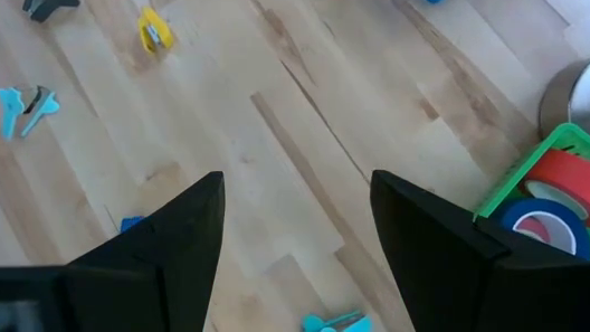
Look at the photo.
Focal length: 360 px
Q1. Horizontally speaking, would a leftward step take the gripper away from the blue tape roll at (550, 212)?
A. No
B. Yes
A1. B

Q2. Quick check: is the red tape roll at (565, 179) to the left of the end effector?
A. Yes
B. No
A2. B

